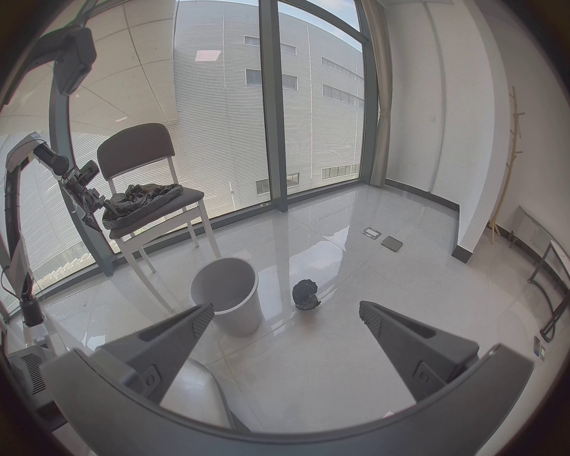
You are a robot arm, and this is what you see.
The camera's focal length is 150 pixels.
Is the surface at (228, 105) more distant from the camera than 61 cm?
yes
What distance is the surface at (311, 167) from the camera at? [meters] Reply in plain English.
The z-distance from the camera to the surface at (311, 167) is 1.54 m.
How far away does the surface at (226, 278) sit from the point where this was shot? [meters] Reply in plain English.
Along the camera's viewing axis, the surface at (226, 278) is 0.56 m out.
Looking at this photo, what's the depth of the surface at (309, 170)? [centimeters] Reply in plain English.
Relative to the camera, the surface at (309, 170) sits at a depth of 155 cm.
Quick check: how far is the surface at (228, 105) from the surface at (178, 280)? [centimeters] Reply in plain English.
The actual distance between the surface at (228, 105) and the surface at (178, 280) is close to 120 cm.
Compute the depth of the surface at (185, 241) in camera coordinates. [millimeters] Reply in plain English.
The range from the camera to the surface at (185, 241) is 1010 mm.
